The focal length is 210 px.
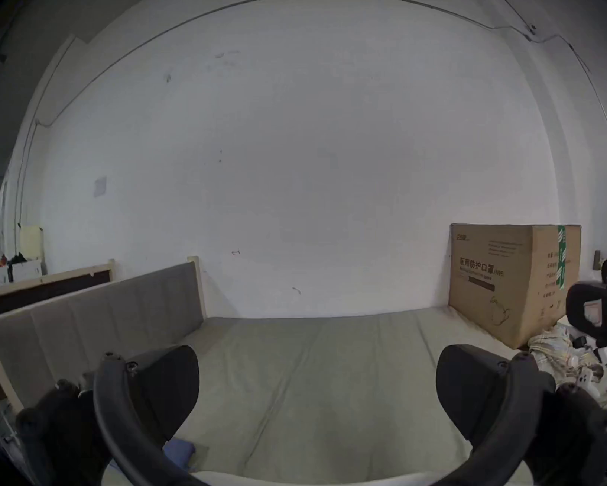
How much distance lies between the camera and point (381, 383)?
1.777 feet

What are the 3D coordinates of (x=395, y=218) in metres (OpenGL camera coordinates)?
(0.496, 0.134, -1.066)

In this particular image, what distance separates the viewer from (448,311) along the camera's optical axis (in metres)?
0.974

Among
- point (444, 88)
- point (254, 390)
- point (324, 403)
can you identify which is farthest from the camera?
point (444, 88)

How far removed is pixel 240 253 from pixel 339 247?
21.75 inches

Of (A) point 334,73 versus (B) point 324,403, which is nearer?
(B) point 324,403

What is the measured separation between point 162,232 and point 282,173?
35.07 inches

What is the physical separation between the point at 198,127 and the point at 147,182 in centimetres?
53.5

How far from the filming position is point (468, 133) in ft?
3.150

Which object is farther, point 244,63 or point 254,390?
point 244,63

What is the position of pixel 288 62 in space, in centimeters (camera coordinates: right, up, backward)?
(-12.0, 118.0, -105.3)

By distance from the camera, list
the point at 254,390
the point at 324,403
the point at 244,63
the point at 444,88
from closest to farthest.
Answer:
the point at 324,403, the point at 254,390, the point at 444,88, the point at 244,63

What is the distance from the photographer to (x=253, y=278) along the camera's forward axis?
1172 millimetres

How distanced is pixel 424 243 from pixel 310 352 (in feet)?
2.754

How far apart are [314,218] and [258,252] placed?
36.1cm

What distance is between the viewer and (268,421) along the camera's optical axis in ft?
1.392

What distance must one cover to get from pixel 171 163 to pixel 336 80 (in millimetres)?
1182

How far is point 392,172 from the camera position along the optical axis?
3.440 feet

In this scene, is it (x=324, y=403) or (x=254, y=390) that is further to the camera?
(x=254, y=390)

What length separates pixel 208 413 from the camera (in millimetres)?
436

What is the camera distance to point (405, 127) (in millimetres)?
1016

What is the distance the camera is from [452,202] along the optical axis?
1.020 m

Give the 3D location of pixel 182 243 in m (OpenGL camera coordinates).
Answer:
(-0.769, -0.001, -1.206)
